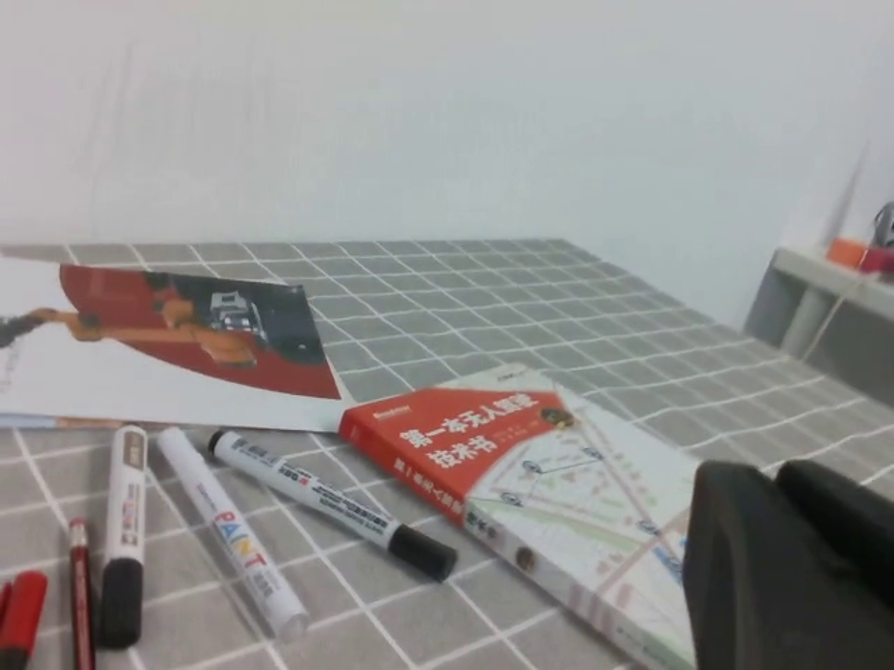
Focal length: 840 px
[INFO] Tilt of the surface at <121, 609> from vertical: 82 deg
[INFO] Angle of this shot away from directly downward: 68 deg
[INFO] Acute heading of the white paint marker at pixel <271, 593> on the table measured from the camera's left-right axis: 53 deg
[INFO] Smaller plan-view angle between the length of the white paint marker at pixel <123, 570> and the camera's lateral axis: 72 deg
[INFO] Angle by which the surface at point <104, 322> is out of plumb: 90 deg
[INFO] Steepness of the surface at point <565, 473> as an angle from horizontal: 1 deg
